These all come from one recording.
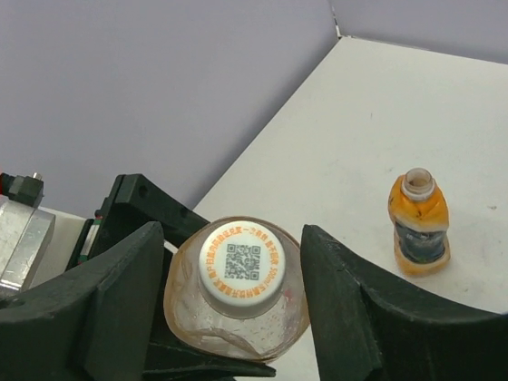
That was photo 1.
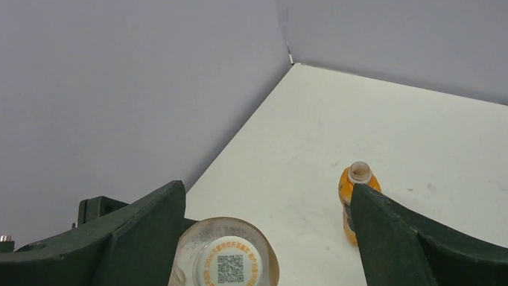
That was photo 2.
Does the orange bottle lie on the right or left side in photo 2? right
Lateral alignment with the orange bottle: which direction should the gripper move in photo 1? right
